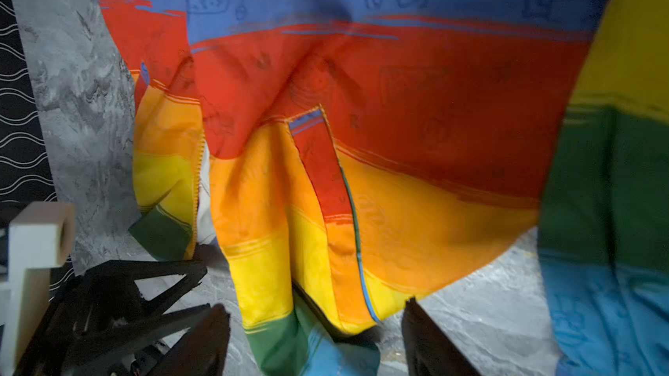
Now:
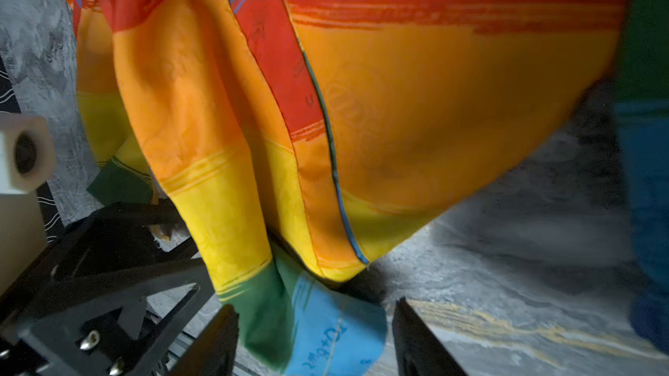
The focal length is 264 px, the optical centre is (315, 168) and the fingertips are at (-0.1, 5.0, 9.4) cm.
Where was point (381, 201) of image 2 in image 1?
[392, 281]
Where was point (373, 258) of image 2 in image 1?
[383, 318]
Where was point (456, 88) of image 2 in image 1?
[447, 219]
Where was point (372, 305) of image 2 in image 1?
[373, 352]
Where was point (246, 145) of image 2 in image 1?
[285, 222]
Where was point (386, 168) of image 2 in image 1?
[398, 261]
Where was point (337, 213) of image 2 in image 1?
[358, 283]
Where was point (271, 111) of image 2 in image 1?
[310, 198]
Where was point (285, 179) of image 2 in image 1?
[315, 248]
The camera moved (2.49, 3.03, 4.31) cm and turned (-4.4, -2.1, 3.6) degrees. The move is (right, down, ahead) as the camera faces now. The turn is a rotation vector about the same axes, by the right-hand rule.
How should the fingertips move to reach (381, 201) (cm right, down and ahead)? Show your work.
In image 1: (392, 281)
Lens distortion: small, but non-square pixels can throw off triangulation
Depth by eye ≈ 9.8 cm
Right of the camera = (x - centre x) * depth / focal length = (381 - 315) * 9.8 / 264 = 2.5 cm
Down from the camera = (y - centre y) * depth / focal length = (201 - 168) * 9.8 / 264 = 1.2 cm
Offset = (right, down, depth) - fingertips = (2.5, 1.2, 9.8) - (-0.1, 5.0, 9.4) = (2.6, -3.8, 0.4) cm
If I closed now, would that point be between the fingertips? no
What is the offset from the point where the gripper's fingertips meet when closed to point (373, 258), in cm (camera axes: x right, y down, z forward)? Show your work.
In image 1: (383, 318)
Lens distortion: small, but non-square pixels can throw off triangulation
Depth by eye ≈ 11.2 cm
Right of the camera ≈ 2.5 cm
Down from the camera ≈ 3.6 cm
Offset = (right, down, depth) - fingertips = (2.5, 3.6, 11.2) - (-0.1, 5.0, 9.4) = (2.6, -1.4, 1.8) cm
If I closed now, would that point be between the fingertips? no
